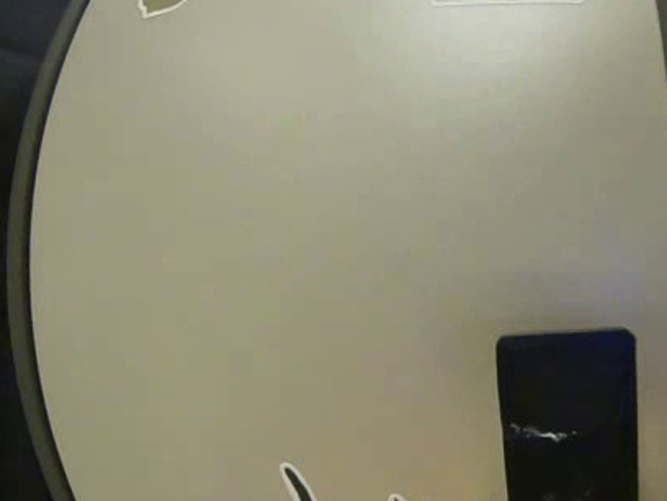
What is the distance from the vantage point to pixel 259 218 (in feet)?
0.528

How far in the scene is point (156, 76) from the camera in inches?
7.35

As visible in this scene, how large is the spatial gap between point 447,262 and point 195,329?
3.40 inches

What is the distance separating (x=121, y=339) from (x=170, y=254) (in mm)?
41

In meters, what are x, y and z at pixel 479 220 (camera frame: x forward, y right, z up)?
(0.134, 0.038, 0.009)

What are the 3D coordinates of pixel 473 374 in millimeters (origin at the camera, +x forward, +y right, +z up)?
(131, 36, -37)

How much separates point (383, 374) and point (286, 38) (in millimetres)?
125

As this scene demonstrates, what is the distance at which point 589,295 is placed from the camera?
120 millimetres

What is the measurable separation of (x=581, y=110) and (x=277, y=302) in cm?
10.6

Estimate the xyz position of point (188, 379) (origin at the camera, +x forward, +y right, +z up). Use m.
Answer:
(0.168, -0.052, -0.045)

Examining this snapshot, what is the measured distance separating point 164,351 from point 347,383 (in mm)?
69

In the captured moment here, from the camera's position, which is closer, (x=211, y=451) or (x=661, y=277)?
(x=661, y=277)

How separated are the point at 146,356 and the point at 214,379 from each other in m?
0.031

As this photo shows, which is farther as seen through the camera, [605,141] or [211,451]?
[211,451]

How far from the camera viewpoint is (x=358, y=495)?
144mm

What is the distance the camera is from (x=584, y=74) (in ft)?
0.412

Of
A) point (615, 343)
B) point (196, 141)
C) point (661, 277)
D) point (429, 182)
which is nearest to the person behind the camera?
point (615, 343)

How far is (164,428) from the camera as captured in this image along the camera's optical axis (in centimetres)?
17.2

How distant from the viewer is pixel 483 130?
13.6 centimetres

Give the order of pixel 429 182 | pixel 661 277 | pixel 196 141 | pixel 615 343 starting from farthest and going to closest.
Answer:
pixel 196 141 → pixel 429 182 → pixel 661 277 → pixel 615 343

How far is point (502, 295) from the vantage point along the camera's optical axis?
13.0 centimetres

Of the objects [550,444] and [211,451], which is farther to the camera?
[211,451]

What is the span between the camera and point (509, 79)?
0.441ft
